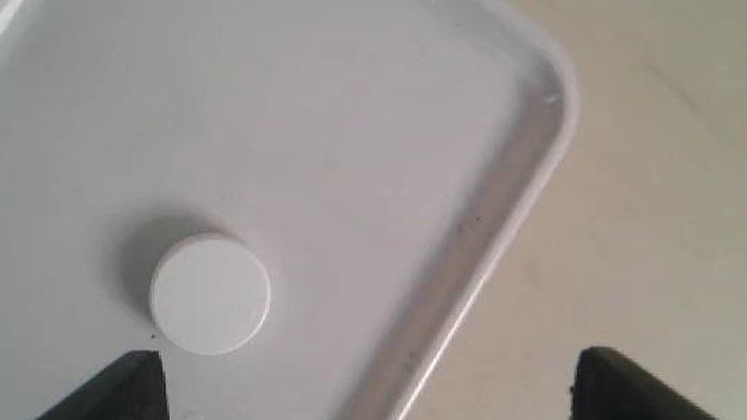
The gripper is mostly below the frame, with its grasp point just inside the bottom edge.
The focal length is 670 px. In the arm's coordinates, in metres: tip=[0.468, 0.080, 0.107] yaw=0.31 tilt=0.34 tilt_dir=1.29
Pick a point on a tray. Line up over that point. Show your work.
Tray: at (292, 81)
Where the gripper would land: (295, 279)
Error right in the picture ≈ -0.001 m
Error up in the picture ≈ 0.071 m
Picture right, in the arm's axes = (cos(yaw), sin(yaw)) = (cos(0.31), sin(0.31)) = (0.952, 0.305)
Picture up, in the arm's axes = (-sin(yaw), cos(yaw)) = (-0.305, 0.952)
Move = error right * picture right + error up * picture up = -0.001 * (0.952, 0.305) + 0.071 * (-0.305, 0.952) = (-0.023, 0.067) m
Target = tip + move = (0.468, 0.080) + (-0.023, 0.067) = (0.445, 0.147) m
Length of the move = sqrt((-0.023)^2 + 0.067^2) = 0.071 m
Lined up to begin with (within 0.02 m)? 0.071 >= 0.02, so no
